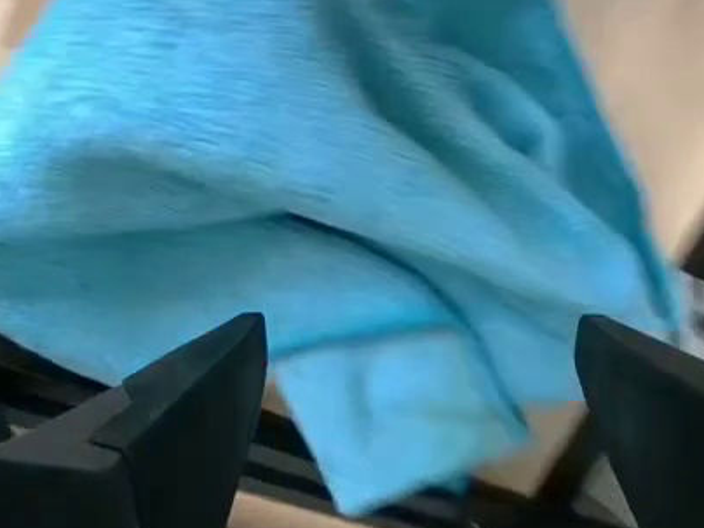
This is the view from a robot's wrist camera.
The blue towel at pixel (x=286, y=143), relative to the gripper: left side or right side? -> left
By how much should the gripper move forward to bring its tips level with the blue towel? Use centimeters. -> roughly 2.7 centimetres
If I want the jaws centered on the blue towel vertically in the wrist view, how far up or down do I go? Use centimeters. -> up 3.4 centimetres
